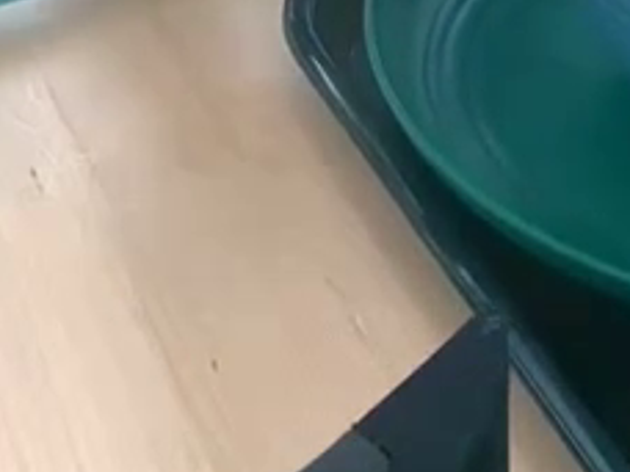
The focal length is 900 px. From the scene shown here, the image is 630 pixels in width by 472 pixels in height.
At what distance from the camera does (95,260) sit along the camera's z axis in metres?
0.27

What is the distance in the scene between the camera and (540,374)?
0.692 feet

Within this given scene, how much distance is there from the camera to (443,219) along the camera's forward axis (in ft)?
0.82

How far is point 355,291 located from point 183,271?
0.161 ft

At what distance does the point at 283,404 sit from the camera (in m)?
0.23

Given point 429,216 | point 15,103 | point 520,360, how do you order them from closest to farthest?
point 520,360 → point 429,216 → point 15,103

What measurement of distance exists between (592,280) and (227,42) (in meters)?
0.18

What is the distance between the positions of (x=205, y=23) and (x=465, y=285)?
0.536 feet

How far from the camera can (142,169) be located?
0.970 feet

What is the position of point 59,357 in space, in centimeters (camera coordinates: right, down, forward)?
(-6.4, 3.2, 25.2)

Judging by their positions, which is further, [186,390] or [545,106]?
[545,106]

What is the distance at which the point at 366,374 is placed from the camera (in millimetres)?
237

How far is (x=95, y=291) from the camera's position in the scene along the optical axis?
26.5 centimetres

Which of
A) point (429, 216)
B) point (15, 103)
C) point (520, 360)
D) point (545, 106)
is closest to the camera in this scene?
point (520, 360)

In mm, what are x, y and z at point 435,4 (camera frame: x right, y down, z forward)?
(41, -78, 299)

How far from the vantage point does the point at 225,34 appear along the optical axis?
0.34 m

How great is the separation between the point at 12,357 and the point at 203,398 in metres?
0.05

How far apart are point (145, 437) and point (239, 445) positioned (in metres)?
0.02

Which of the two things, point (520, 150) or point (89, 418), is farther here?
point (520, 150)

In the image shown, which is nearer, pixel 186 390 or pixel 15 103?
pixel 186 390

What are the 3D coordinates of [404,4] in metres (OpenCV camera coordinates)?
(0.030, -0.076, 0.291)

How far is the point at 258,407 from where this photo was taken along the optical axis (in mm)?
234

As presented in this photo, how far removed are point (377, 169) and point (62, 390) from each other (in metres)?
0.10
